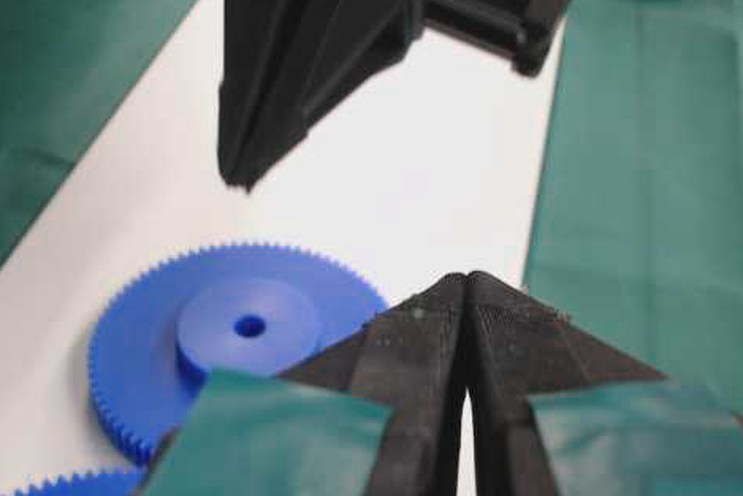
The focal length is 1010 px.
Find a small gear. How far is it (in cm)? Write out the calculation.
Pixel: (254, 309)
Edges: (92, 401), (322, 257)
Apparent size = sqrt((322 - 92)^2 + (401 - 257)^2) = 271 px
Actual size: about 11.0 cm
Depth = focal length * actual size / apparent size = 1010 * 11.0 / 271 = 41.0 cm
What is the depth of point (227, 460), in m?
0.08
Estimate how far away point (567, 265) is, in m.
0.47
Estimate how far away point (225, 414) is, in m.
0.08
